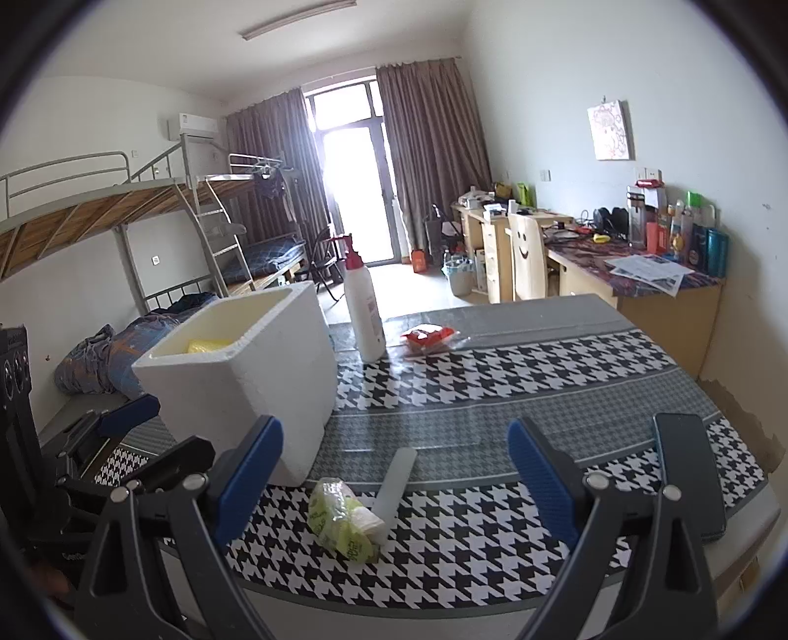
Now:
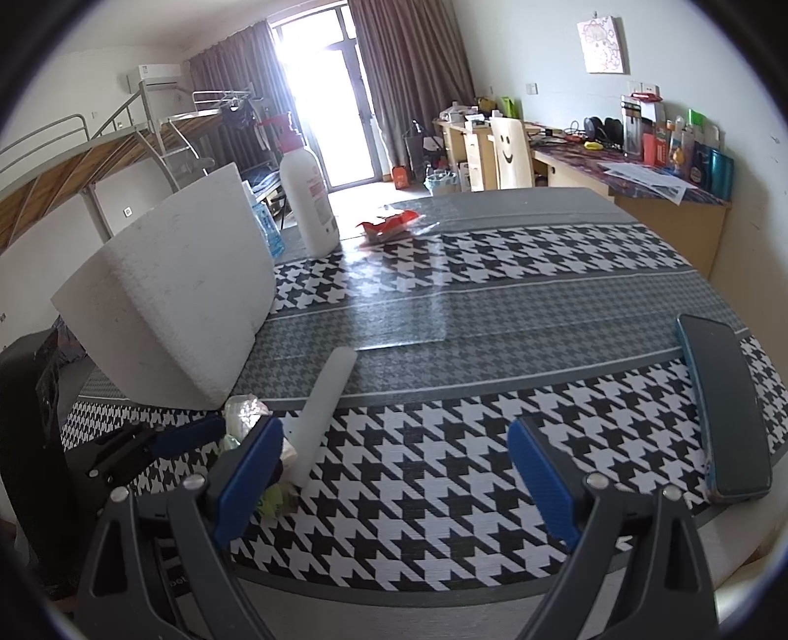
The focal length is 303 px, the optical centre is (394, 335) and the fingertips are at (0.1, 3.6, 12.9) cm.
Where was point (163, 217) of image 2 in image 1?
[271, 334]
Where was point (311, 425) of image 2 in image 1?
[387, 503]
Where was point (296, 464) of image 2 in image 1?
[380, 530]
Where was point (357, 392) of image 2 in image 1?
[418, 480]
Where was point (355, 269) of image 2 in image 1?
[404, 378]
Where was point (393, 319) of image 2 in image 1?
[440, 426]
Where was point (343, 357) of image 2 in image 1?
[406, 455]
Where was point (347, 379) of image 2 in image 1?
[410, 471]
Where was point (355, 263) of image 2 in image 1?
[403, 372]
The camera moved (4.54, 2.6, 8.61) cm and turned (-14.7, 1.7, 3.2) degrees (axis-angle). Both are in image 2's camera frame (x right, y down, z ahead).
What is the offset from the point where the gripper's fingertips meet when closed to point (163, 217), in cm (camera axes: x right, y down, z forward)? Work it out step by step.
In image 1: (271, 334)
Lens distortion: too large to triangulate
Estimated depth ~ 15.5 cm
Right of the camera ~ -16.4 cm
Down from the camera ~ -8.3 cm
Offset = (right, down, depth) - fingertips = (-16.4, -8.3, 15.5) - (0.1, 3.6, 12.9) = (-16.5, -11.9, 2.6) cm
Between the fingers? no
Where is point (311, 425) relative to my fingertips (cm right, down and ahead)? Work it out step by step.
In image 1: (387, 503)
Lens distortion: large, but it mostly cancels out here
Without the rotation = (387, 503) rotated by (14.7, -1.7, -3.2) degrees = (386, 413)
Disparity in x = 386 - 311 = 75 px
Pixels from centre = 386 - 394 = -8 px
Depth = (focal length * move right - pixels from centre * move ahead) / disparity = (303 * 4.54 - (-8) * 8.61) / 75 = (1375.62 - (-68.88)) / 75 = 1444.5 / 75 = 19.3 cm
Right of the camera ~ -5.6 cm
Down from the camera ~ 6.1 cm
Offset = (right, down, depth) - fingertips = (-5.6, 6.1, 19.3) - (0.1, 3.6, 12.9) = (-5.7, 2.5, 6.4) cm
Between the fingers? no
